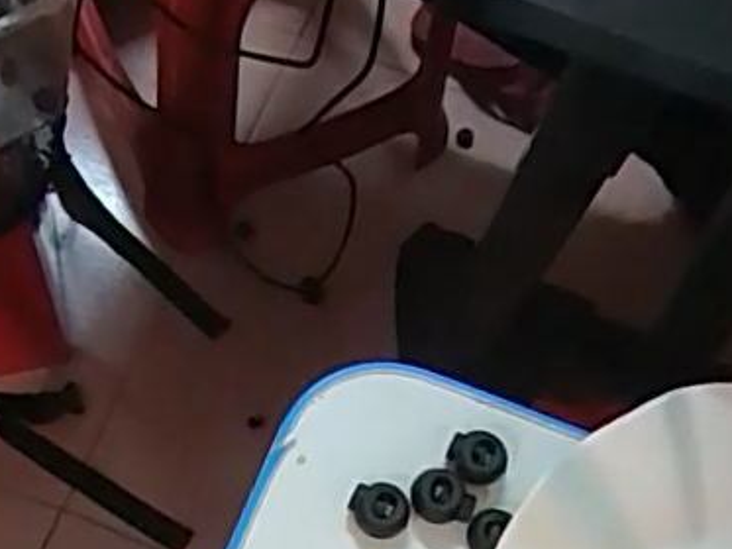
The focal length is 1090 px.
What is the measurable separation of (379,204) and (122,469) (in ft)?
1.270

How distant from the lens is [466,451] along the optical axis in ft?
1.207

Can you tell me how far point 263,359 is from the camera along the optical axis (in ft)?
3.554

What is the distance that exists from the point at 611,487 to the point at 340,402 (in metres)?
0.093

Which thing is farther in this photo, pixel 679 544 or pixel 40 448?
pixel 40 448

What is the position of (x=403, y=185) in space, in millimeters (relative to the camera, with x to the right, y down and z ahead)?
(38, -96, 1192)

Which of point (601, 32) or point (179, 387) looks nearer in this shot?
point (601, 32)

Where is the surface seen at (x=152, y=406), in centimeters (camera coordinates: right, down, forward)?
(-21.5, 13.3, 108.2)

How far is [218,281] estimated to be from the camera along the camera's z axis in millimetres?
1123

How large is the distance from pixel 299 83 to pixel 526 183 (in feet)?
3.140

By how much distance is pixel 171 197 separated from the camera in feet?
3.554

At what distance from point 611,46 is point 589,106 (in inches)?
1.47

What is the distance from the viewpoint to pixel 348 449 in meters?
0.374

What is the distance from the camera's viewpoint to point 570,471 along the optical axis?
1.177 ft

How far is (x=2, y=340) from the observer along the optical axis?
3.201ft

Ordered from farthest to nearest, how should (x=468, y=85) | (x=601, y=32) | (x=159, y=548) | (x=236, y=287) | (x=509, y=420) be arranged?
1. (x=468, y=85)
2. (x=236, y=287)
3. (x=159, y=548)
4. (x=509, y=420)
5. (x=601, y=32)

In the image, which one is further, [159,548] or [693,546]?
[159,548]

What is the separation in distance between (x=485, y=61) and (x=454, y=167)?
128 mm

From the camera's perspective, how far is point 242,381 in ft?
3.548

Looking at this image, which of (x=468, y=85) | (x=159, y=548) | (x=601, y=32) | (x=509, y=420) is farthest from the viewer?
(x=468, y=85)

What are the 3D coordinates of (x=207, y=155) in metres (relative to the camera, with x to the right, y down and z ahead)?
(-0.149, -0.111, 1.015)

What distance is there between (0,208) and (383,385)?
0.478 m

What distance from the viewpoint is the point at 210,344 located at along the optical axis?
1.097 metres
